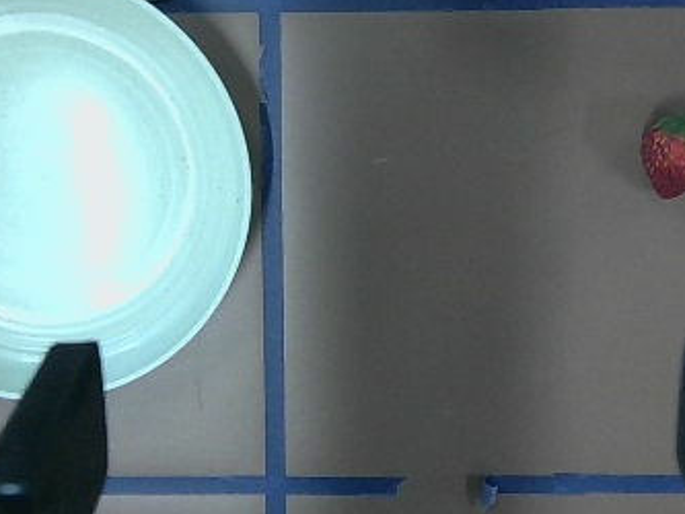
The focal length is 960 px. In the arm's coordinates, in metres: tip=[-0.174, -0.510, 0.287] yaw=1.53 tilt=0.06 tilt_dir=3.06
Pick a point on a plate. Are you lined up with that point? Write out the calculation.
Plate: at (27, 161)
Going straight down, the gripper lands at: (359, 127)
Offset right in the picture ~ -0.152 m
Offset up in the picture ~ -0.012 m
Picture right, in the arm's axes = (cos(yaw), sin(yaw)) = (cos(1.53), sin(1.53)) = (0.041, 0.999)
Picture up, in the arm's axes = (-sin(yaw), cos(yaw)) = (-0.999, 0.041)
Move = offset right * picture right + offset up * picture up = -0.152 * (0.041, 0.999) + (-0.012) * (-0.999, 0.041) = (0.006, -0.152) m
Target = tip + move = (-0.174, -0.510) + (0.006, -0.152) = (-0.168, -0.662) m
Length of the move = sqrt(0.006**2 + (-0.152)**2) = 0.152 m
Lined up (within 0.02 m)? 0.152 >= 0.02, so no
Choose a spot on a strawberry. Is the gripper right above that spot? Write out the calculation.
Strawberry: at (677, 144)
Going straight down, the gripper lands at: (359, 127)
Offset right in the picture ~ 0.135 m
Offset up in the picture ~ -0.005 m
Picture right, in the arm's axes = (cos(yaw), sin(yaw)) = (cos(1.53), sin(1.53)) = (0.041, 0.999)
Picture up, in the arm's axes = (-sin(yaw), cos(yaw)) = (-0.999, 0.041)
Move = offset right * picture right + offset up * picture up = 0.135 * (0.041, 0.999) + (-0.005) * (-0.999, 0.041) = (0.011, 0.135) m
Target = tip + move = (-0.174, -0.510) + (0.011, 0.135) = (-0.163, -0.375) m
Length of the move = sqrt(0.011**2 + 0.135**2) = 0.135 m
Lined up (within 0.02 m)? 0.135 >= 0.02, so no
